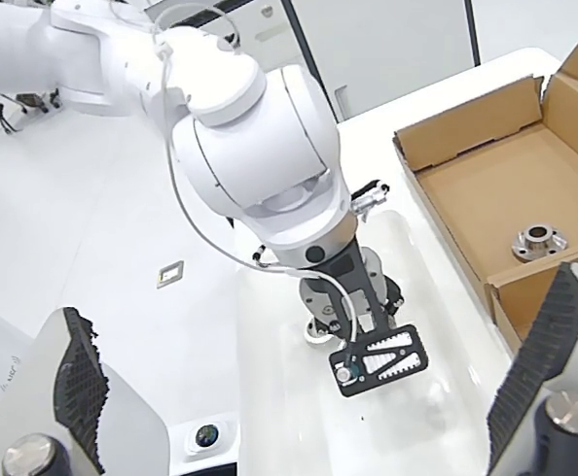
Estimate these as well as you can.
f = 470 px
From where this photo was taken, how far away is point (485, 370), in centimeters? 42.1 cm
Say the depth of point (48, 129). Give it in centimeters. 470.6 cm
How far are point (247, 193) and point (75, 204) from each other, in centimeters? 312.4 cm
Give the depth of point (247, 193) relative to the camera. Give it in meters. 0.324 m
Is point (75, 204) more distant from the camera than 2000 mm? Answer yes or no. yes
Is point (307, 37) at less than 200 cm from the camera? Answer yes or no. yes
